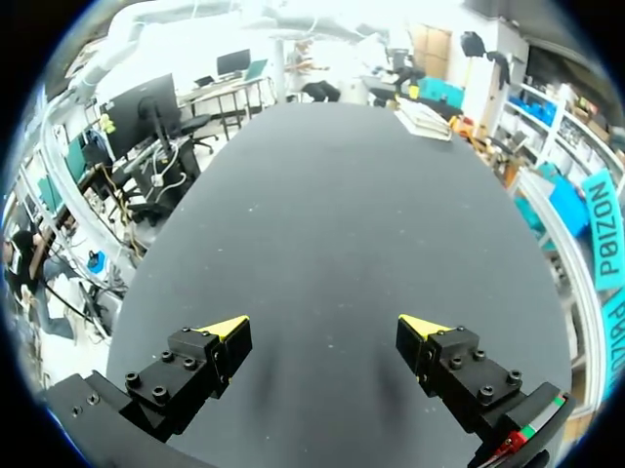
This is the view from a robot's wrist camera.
the bag at (423, 118) camera distance: 45.3 cm
the point at (421, 407) camera distance: 12.4 cm
the point at (262, 352) camera distance: 15.9 cm
the point at (470, 218) camera distance: 27.4 cm
